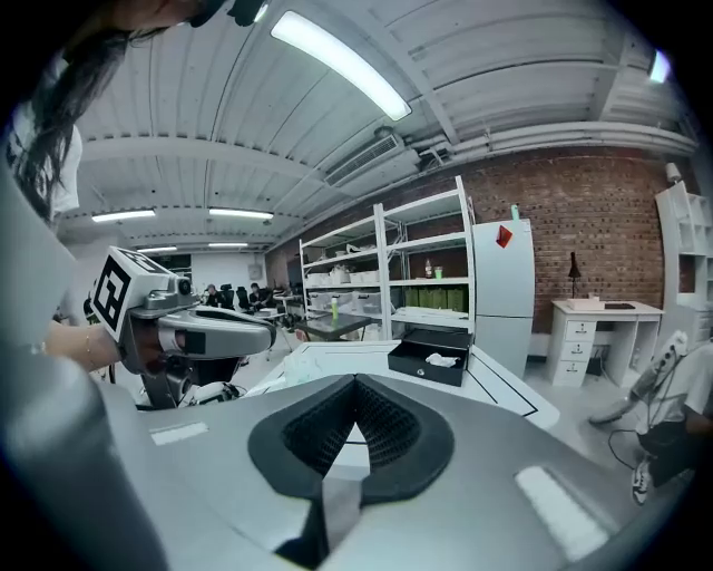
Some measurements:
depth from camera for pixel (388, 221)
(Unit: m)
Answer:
Its depth is about 2.21 m.
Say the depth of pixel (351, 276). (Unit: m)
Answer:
Maybe 2.49 m.
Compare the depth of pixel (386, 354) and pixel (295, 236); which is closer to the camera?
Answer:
Should be pixel (386, 354).
